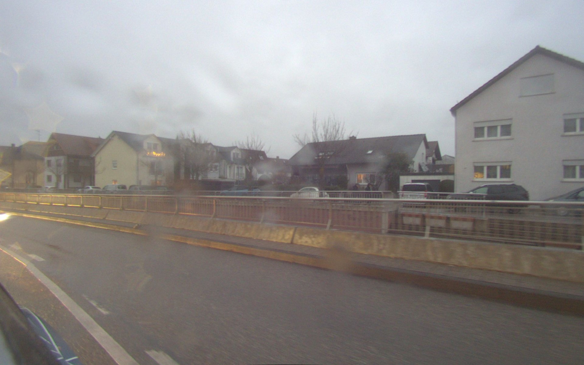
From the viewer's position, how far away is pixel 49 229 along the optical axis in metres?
10.9

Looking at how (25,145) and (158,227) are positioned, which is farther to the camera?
(25,145)

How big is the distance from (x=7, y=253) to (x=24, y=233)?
3.87 meters

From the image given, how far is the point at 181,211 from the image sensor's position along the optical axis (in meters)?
10.0

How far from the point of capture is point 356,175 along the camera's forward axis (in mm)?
37612

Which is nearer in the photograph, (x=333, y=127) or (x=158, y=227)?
(x=158, y=227)

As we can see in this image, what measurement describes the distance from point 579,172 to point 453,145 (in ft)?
23.0

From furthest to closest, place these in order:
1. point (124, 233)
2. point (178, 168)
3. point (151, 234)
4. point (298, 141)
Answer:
point (178, 168)
point (298, 141)
point (124, 233)
point (151, 234)

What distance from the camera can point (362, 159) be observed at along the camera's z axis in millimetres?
36761

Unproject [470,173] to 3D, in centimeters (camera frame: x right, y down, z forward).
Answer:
(1295, -55, 2148)

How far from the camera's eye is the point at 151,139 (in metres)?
45.7

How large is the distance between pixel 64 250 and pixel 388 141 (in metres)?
37.3

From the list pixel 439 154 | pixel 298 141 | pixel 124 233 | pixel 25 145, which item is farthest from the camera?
pixel 25 145

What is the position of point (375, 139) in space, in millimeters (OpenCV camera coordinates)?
(11876, -5491, 41098)

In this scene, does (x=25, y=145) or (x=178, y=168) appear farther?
(x=25, y=145)

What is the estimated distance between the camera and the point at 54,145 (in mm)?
55691

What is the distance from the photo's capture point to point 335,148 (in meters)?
18.4

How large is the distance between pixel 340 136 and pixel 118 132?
129 feet

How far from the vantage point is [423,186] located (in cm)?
2753

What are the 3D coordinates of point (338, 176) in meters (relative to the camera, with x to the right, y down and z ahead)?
(6.23, -0.63, 36.79)

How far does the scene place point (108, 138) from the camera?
4604 centimetres

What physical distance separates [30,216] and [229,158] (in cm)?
4315

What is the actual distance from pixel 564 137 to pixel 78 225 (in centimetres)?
2665
